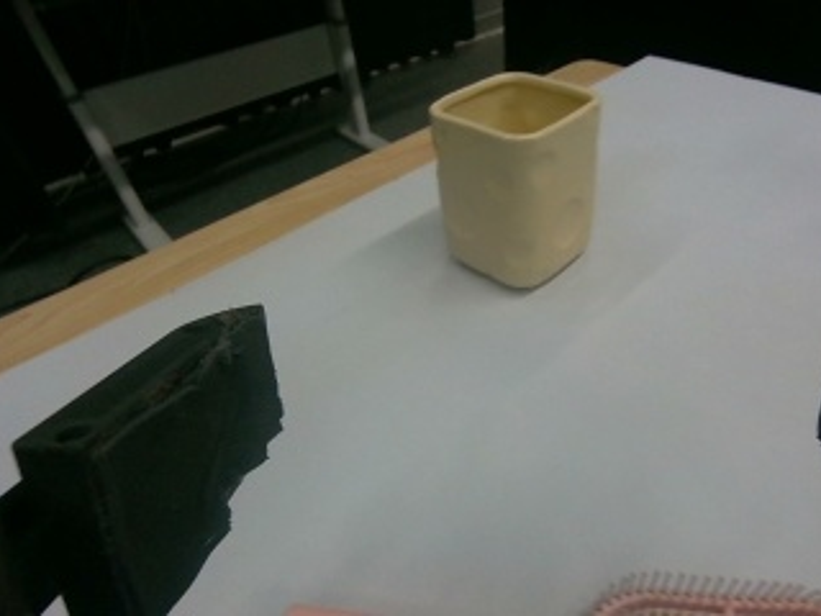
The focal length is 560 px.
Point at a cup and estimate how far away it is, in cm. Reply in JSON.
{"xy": [519, 175], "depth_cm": 30.4}
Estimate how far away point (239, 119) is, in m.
2.058
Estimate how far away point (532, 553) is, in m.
0.237
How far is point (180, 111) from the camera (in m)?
1.539
